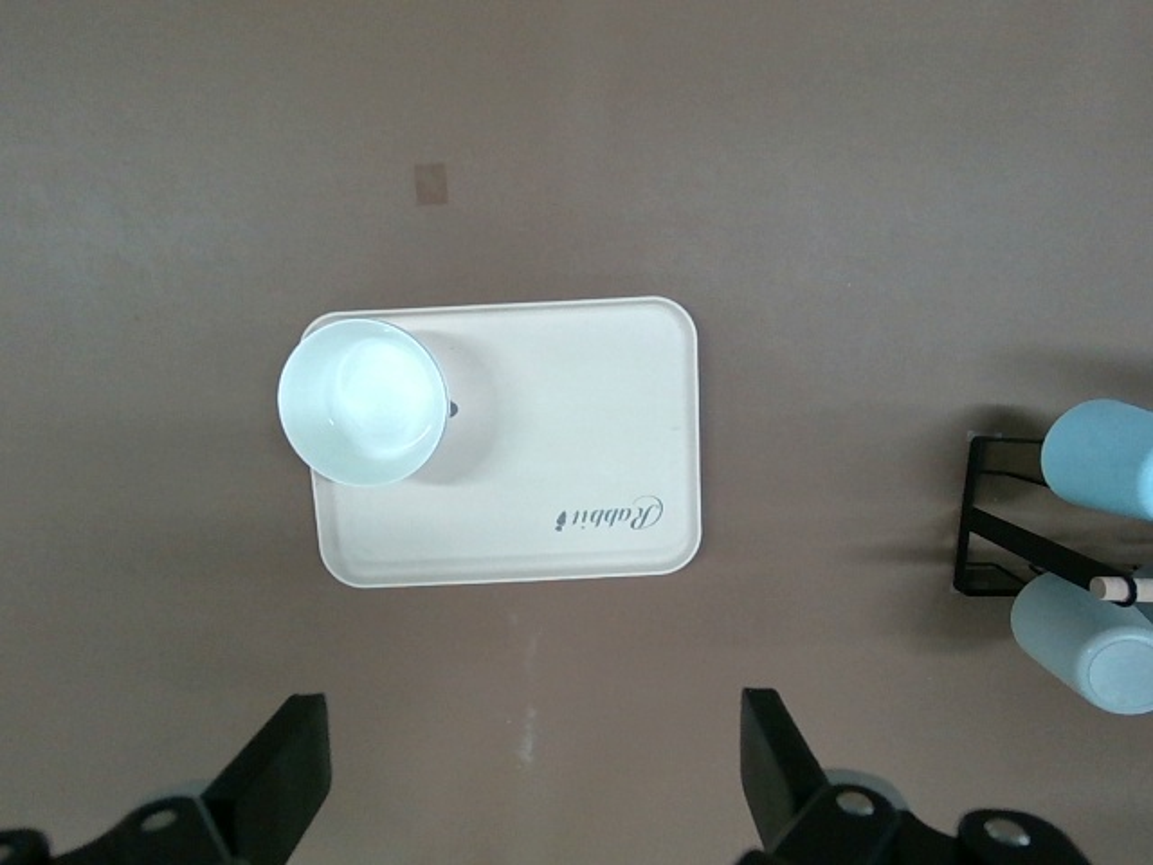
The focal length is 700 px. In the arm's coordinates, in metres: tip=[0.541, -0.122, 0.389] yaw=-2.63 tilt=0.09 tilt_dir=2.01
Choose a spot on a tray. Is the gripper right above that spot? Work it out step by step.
Tray: pixel (577, 453)
Where the gripper would land: (572, 430)
Error right in the picture ≈ 0.003 m
Error up in the picture ≈ -0.019 m
Picture right, in the arm's axes = (cos(yaw), sin(yaw)) = (cos(-2.63), sin(-2.63)) = (-0.872, -0.490)
Picture up, in the arm's axes = (-sin(yaw), cos(yaw)) = (0.490, -0.872)
Move = error right · picture right + error up · picture up = 0.003 · (-0.872, -0.490) + (-0.019) · (0.490, -0.872) = (-0.012, 0.015) m
New position = tip + move = (0.541, -0.122) + (-0.012, 0.015) = (0.529, -0.107) m
Distance to move = √((-0.012)² + 0.015²) = 0.019 m
Lined up (within 0.02 m)? 0.019 < 0.02, so yes
